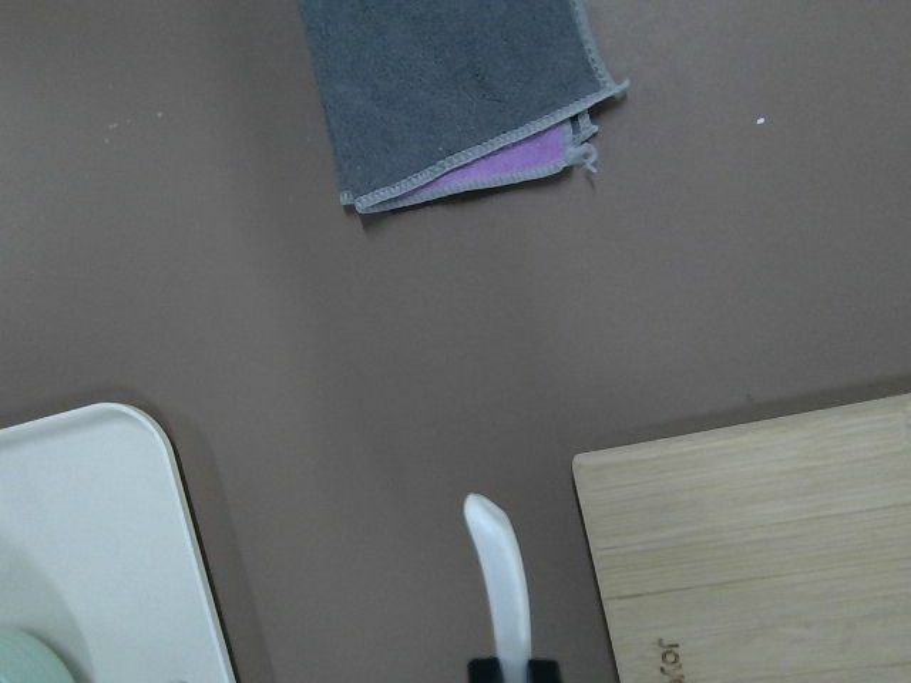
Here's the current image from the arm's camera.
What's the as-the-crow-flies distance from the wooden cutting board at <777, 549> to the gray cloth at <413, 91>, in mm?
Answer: roughly 259 millimeters
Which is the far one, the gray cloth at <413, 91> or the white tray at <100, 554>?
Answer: the white tray
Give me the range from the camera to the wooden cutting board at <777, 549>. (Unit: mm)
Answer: roughly 280 millimeters
